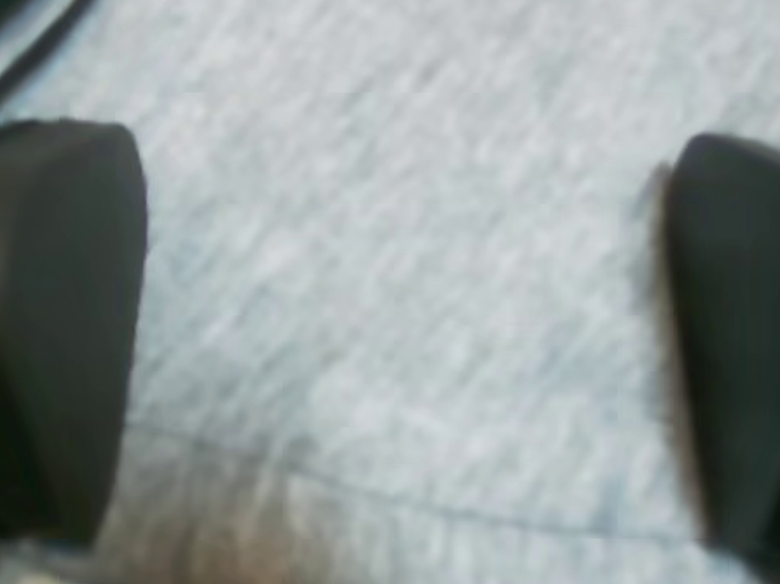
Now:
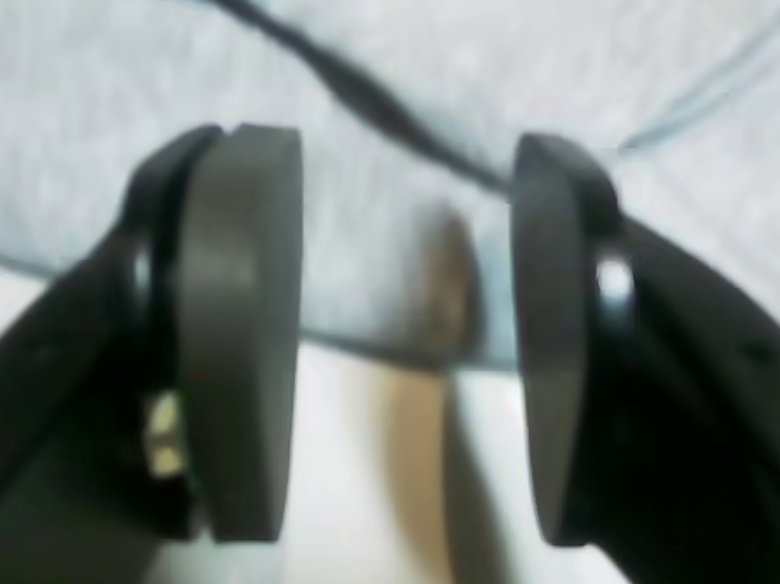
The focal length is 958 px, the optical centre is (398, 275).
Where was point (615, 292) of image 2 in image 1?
moved
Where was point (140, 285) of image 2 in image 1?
on the gripper
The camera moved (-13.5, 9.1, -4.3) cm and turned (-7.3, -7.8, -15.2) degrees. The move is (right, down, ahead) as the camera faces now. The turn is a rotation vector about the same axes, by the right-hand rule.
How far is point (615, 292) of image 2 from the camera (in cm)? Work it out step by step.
Match in image 1: it moved, so can't triangulate
Estimated depth ≈ 8.6 cm
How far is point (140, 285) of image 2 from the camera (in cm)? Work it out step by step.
Match in image 1: it moves with the camera, so can't triangulate
Estimated depth ≈ 8.8 cm
